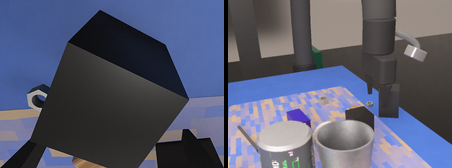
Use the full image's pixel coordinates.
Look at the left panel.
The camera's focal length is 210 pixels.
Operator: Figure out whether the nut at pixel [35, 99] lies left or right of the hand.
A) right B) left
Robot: B
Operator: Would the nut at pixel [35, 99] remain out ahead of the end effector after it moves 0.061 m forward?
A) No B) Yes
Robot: A
